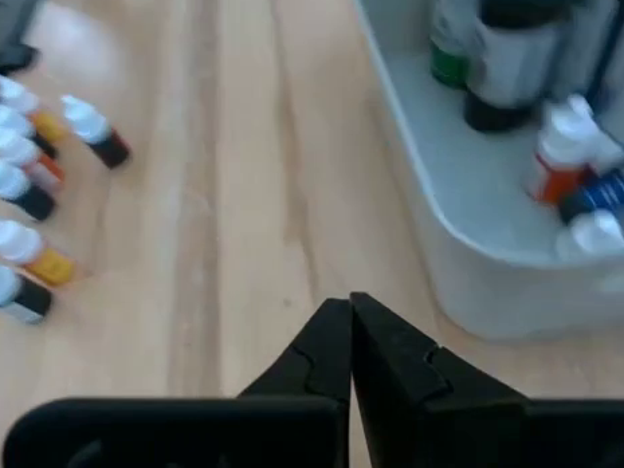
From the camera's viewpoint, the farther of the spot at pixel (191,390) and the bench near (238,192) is the bench near (238,192).
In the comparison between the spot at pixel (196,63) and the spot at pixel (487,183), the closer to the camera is the spot at pixel (487,183).
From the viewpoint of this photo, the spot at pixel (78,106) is 24.0 centimetres away.
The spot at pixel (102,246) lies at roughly 23.9 centimetres from the camera.
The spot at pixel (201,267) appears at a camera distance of 21.8 centimetres.
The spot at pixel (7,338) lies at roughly 21.9 centimetres from the camera.
